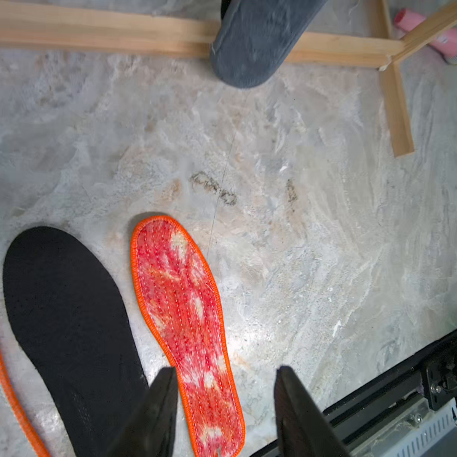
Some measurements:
Question: Which way does the black insole near <67, 316> travel if it's shoved outward, away from the photo's middle, right or left?
Options: right | left
Answer: left

Question: To push the black insole near <67, 316> away from the red mottled insole near <176, 292>, which side of the black insole near <67, 316> does my hand go on, left or right, from the camera's view?
Options: left | right
Answer: right

